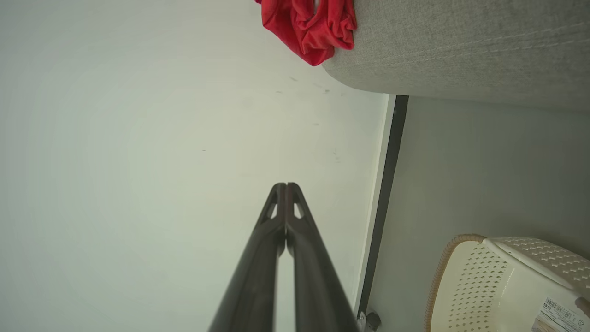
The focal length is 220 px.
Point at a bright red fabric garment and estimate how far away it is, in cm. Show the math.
Position in the image: (310, 31)
Endpoints: (273, 32), (352, 32)
Apparent span = 352 - 273 = 79 px
True span ≈ 10.0 cm
Depth = focal length × true span / apparent span = 220 × 10.0 / 79 = 27.8 cm
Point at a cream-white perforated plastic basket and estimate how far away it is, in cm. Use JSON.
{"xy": [510, 284], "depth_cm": 41.3}
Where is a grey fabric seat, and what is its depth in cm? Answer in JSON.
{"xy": [496, 51], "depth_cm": 13.4}
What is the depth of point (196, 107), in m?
0.572
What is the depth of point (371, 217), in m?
0.798
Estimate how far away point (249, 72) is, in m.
0.557
